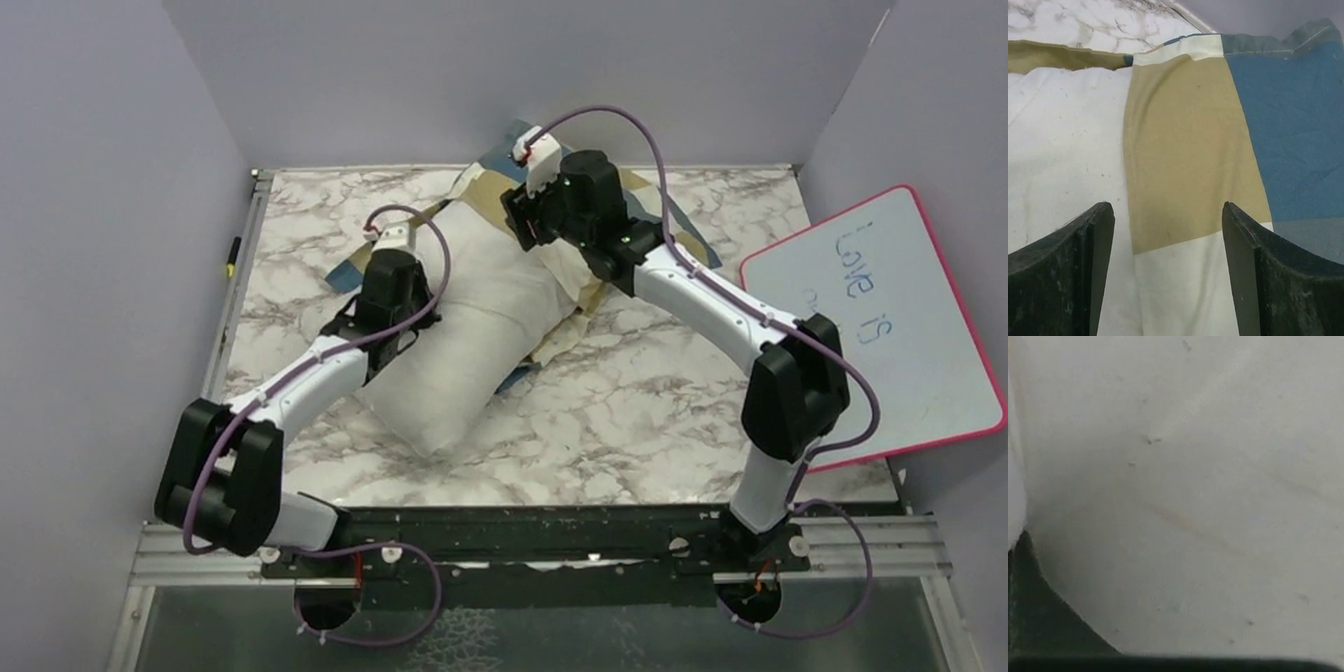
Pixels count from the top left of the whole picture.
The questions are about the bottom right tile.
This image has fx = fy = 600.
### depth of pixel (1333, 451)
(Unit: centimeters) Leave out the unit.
12.3

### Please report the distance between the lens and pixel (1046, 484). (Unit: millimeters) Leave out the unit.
115

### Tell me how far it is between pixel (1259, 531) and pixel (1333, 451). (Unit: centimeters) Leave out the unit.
2.0

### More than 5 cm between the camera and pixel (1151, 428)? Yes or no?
yes

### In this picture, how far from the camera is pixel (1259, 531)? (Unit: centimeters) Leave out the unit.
12.4

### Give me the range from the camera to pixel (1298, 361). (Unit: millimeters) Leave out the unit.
121

